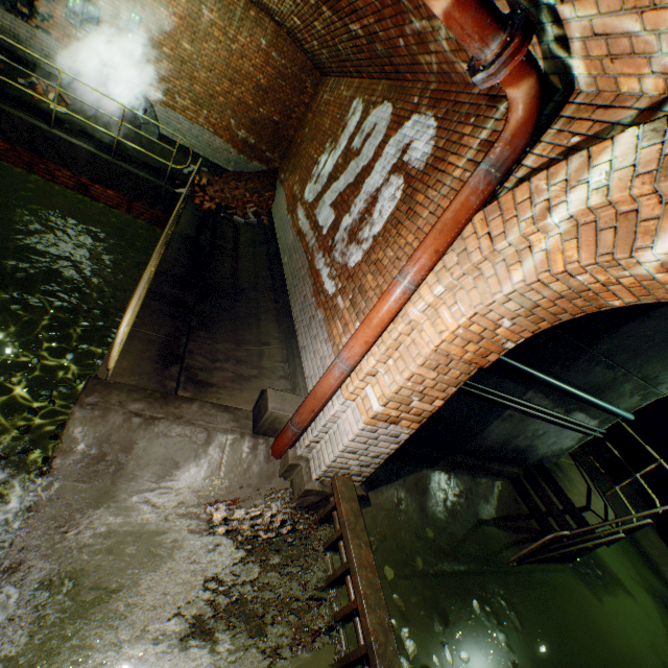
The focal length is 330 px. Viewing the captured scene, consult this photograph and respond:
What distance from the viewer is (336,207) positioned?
5.61 m

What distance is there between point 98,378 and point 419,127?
4607 mm

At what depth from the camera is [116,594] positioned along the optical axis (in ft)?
8.86

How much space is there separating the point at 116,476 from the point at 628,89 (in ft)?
15.7

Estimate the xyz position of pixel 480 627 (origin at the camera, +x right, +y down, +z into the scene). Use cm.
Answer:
(182, 364, 414)

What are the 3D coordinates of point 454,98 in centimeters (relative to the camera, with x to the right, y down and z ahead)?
(132, -257, 364)

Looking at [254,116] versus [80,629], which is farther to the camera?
[254,116]

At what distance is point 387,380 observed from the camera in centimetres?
319

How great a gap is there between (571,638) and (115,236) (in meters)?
12.8

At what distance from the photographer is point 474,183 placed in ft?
8.02

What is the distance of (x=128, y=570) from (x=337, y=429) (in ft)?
6.94

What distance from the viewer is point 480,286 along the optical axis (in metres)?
2.56

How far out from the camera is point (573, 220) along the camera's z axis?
2064 mm

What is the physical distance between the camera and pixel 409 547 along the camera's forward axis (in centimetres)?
431

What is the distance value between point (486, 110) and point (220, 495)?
4.58 meters

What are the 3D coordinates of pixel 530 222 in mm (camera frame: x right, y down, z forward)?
(1299, -734, 2205)

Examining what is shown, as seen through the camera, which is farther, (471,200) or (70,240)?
(70,240)

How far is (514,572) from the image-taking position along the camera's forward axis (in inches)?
203

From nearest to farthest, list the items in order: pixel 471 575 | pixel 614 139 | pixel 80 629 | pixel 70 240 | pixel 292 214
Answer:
pixel 614 139
pixel 80 629
pixel 471 575
pixel 292 214
pixel 70 240

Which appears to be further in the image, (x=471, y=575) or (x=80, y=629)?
(x=471, y=575)

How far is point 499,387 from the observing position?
181 inches

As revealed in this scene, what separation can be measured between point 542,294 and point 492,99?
2.04 meters

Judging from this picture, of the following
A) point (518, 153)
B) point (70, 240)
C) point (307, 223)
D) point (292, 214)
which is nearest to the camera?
point (518, 153)
